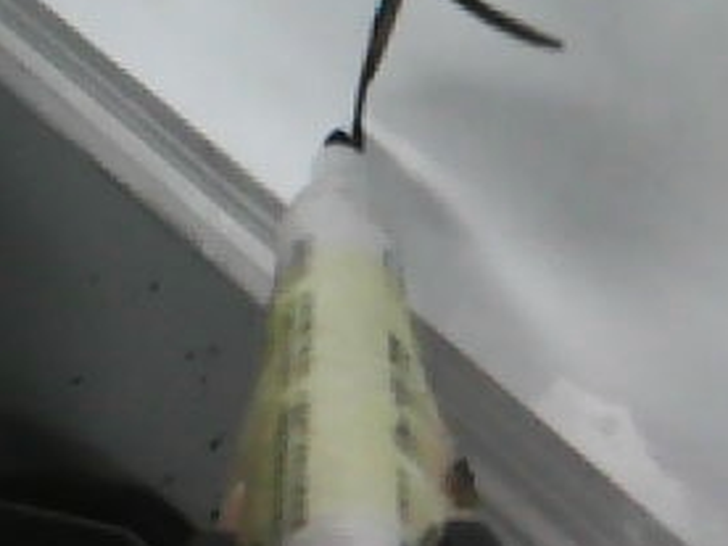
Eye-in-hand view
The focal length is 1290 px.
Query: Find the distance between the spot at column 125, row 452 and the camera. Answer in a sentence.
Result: It's about 1092 mm away.
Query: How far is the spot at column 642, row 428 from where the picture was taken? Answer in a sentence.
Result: That's 187 mm.
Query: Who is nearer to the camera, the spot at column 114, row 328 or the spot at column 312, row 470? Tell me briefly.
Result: Should be the spot at column 312, row 470.
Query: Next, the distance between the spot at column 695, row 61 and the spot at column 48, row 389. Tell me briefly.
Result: ~1028 mm
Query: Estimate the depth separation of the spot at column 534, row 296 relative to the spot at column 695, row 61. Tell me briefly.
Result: Roughly 33 mm farther from the camera.
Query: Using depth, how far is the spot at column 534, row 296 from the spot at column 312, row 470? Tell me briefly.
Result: roughly 79 mm
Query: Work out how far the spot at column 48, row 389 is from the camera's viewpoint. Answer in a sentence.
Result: The spot at column 48, row 389 sits about 1125 mm away.
